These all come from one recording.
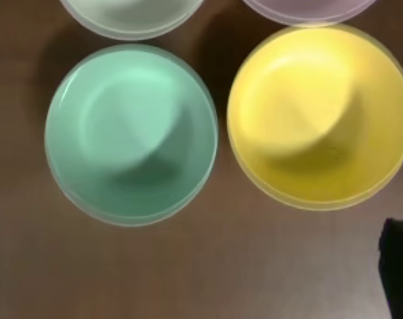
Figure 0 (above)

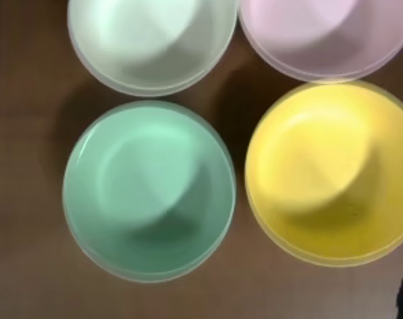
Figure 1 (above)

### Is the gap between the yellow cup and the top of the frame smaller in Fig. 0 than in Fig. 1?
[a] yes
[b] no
[a] yes

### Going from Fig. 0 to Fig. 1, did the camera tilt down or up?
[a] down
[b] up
[b] up

